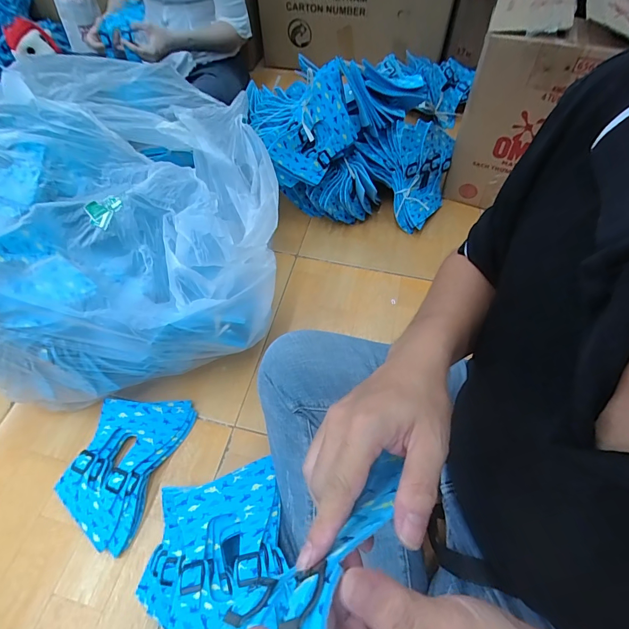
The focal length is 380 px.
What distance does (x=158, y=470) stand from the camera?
61.3 centimetres

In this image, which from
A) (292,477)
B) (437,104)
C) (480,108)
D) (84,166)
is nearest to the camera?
(292,477)

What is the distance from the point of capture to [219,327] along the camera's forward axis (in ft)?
1.884

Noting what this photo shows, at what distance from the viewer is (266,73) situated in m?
1.368

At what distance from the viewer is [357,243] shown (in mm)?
880

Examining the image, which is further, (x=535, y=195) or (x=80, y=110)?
(x=80, y=110)

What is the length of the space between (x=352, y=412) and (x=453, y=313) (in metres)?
0.136

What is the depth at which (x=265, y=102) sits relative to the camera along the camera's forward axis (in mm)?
868

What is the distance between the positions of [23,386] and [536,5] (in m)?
1.074

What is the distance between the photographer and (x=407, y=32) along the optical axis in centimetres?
115.8

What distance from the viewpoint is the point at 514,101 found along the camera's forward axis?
0.704 m

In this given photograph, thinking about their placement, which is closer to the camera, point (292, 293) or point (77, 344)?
point (77, 344)

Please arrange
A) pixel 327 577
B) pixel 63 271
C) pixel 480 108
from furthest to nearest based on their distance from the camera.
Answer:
pixel 480 108 → pixel 63 271 → pixel 327 577

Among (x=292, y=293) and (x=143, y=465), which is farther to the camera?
(x=292, y=293)

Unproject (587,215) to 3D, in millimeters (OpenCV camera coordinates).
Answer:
(154, -56, 214)

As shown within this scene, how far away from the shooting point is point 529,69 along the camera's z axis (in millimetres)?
650

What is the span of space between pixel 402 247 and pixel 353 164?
0.705 feet

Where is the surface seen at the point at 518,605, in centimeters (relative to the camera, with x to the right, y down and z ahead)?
(20.7, 29.7, 38.6)

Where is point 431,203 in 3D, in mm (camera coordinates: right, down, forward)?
(275, -260, 888)

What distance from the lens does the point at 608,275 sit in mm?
178

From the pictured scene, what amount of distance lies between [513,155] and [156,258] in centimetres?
73.1

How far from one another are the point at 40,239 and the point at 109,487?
384 millimetres

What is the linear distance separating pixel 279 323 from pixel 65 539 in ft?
1.560
